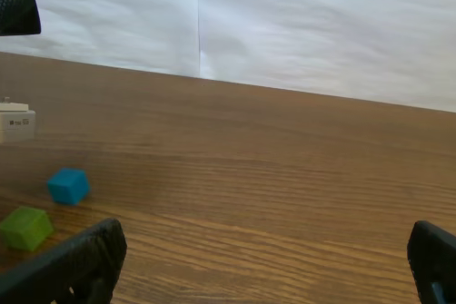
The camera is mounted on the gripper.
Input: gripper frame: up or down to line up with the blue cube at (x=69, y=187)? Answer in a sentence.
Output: It's down in the gripper's frame.
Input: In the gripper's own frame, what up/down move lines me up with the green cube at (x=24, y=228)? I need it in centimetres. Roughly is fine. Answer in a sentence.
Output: Shift 11 cm down.
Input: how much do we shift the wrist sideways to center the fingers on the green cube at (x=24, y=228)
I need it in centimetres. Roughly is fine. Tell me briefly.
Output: Something like 21 cm left.
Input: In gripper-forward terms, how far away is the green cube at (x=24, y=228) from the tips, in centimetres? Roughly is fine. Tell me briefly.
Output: The green cube at (x=24, y=228): 11 cm.
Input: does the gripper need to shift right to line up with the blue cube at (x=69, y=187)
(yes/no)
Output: no
